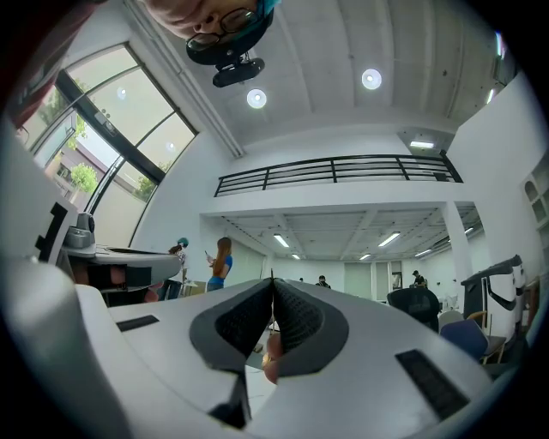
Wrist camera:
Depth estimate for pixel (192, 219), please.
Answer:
2710 mm
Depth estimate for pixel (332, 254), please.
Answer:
5322 mm
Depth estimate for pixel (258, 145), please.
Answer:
3675 mm
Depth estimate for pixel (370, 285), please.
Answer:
4974 mm
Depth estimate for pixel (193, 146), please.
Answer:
2683 mm
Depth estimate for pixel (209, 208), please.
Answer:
2860 mm
